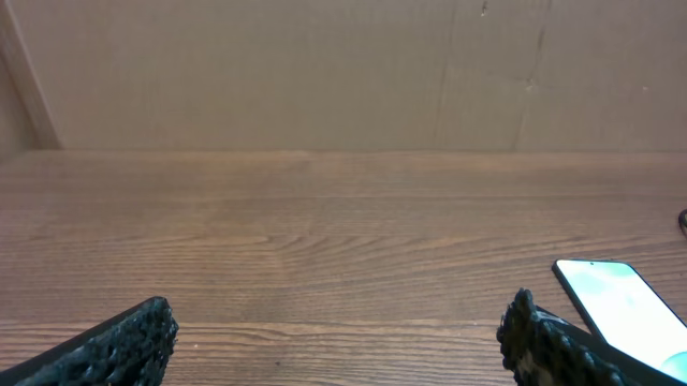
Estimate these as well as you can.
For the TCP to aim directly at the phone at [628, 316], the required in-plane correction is 244 mm to the right and 153 mm down.
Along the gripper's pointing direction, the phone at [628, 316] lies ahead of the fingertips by 149 mm.
